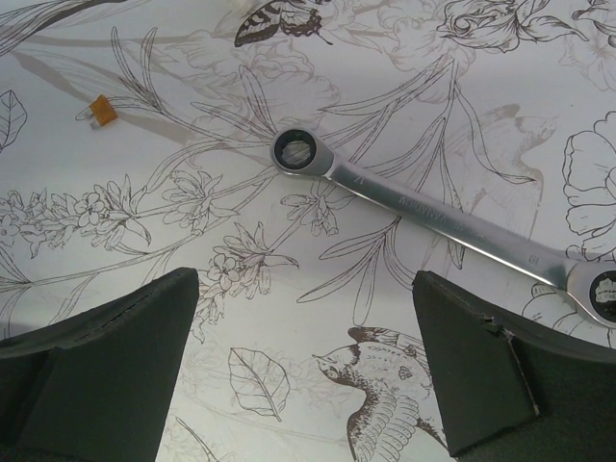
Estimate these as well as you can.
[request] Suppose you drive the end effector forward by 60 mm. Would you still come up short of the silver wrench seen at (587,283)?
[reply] no
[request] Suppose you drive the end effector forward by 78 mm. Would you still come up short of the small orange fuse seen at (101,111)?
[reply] yes
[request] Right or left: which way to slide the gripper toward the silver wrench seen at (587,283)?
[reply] For the silver wrench seen at (587,283), it's right.
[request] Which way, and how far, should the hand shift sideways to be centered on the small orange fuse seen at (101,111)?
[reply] 14 cm left to line up with the small orange fuse seen at (101,111).
